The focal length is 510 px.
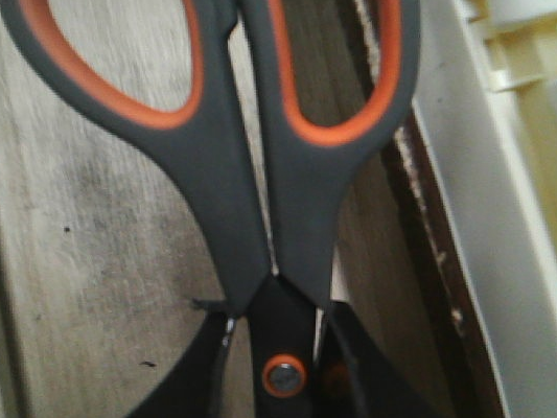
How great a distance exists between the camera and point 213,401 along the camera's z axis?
87 millimetres

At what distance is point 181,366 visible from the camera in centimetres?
8.8

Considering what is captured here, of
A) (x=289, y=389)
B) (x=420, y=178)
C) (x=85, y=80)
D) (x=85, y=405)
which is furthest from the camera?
(x=85, y=405)

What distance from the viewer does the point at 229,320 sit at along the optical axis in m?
0.105

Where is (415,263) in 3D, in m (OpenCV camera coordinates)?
(0.044, 0.017, 0.164)

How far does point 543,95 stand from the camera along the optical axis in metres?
0.137

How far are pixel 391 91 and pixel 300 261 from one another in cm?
3.6

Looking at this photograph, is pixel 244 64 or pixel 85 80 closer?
pixel 85 80

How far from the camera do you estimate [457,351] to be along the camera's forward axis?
0.160m

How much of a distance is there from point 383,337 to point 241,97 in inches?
4.92

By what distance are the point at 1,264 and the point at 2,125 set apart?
5.4 centimetres

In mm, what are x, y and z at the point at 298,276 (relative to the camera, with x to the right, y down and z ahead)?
(4, 13, 100)

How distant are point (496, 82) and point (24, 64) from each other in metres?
0.178

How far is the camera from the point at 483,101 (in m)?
0.137

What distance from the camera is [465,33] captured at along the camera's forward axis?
13.8 centimetres

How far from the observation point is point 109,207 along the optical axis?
20.8 cm

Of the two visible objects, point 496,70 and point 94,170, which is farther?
point 94,170

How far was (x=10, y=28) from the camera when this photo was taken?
8.2cm

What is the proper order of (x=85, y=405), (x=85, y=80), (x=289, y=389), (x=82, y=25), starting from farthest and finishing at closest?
(x=82, y=25) > (x=85, y=405) > (x=289, y=389) > (x=85, y=80)

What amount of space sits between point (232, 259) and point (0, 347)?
0.428 feet

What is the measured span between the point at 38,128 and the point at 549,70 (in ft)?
0.592

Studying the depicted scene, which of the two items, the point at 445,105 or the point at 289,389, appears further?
the point at 445,105

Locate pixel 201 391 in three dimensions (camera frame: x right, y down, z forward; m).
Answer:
(-0.013, 0.030, 0.085)
